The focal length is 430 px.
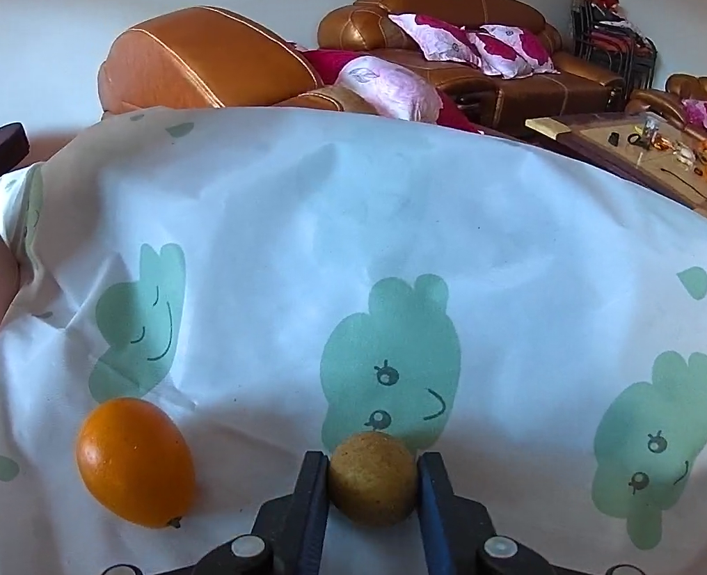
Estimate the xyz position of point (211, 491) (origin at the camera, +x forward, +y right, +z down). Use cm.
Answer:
(11.5, -4.4, 6.1)

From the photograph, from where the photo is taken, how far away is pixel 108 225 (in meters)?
0.159

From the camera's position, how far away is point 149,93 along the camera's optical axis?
1.029 meters

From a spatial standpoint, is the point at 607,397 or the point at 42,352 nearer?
the point at 607,397

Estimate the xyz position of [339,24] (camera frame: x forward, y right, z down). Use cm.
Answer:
(203.1, -8.9, -145.5)

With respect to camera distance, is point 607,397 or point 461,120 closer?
point 607,397

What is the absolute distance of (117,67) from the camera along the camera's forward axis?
1.129 metres

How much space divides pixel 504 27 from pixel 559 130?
1.552 metres

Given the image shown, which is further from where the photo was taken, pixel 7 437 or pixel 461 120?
pixel 461 120

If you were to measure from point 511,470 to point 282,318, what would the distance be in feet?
0.291

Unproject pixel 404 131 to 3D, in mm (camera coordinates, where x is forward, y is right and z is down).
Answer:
(147, 18, -57)

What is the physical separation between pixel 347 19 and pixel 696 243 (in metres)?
2.393

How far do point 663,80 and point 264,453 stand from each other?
4.395 metres

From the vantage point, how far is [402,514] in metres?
0.100

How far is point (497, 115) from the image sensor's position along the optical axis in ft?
6.351

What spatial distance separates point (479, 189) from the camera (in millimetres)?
135

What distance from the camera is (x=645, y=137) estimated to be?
4.448 ft

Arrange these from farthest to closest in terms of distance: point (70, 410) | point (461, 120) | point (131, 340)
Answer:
point (461, 120) → point (131, 340) → point (70, 410)

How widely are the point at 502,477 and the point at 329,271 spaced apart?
0.281 feet

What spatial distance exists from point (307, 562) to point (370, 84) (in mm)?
1142

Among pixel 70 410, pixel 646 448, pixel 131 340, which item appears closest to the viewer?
pixel 646 448

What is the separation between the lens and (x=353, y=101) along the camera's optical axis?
91.0cm

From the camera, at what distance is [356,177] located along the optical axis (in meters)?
0.142
